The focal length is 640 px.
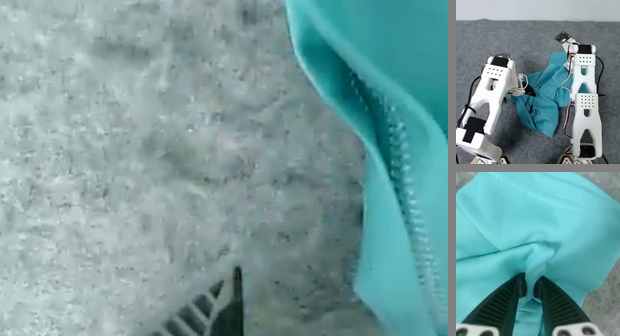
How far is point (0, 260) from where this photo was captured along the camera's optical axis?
18.9 centimetres

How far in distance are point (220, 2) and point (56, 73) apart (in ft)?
0.14

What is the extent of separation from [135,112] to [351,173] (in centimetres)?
5.4

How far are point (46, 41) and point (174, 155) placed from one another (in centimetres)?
3.9

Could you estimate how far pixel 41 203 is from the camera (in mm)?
175

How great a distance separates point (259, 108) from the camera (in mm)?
149

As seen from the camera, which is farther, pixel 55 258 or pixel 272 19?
pixel 55 258

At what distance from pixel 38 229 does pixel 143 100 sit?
0.05 metres

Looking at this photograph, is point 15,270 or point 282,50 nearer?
point 282,50

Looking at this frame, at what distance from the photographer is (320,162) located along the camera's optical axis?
0.15 m

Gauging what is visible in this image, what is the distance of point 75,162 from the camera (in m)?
0.17

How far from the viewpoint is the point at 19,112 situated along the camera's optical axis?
0.16 metres

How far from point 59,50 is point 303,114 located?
5.6cm

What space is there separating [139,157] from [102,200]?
18 millimetres

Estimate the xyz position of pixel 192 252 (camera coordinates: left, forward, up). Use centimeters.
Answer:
(0.9, 17.8, -2.3)

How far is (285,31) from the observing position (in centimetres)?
13.6

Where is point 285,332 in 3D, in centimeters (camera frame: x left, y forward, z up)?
(-1.9, 19.4, -5.1)

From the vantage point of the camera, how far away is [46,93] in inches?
6.09

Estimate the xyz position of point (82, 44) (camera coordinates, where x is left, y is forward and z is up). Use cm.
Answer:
(3.1, 14.6, 2.7)

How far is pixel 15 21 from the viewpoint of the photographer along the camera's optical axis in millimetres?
145
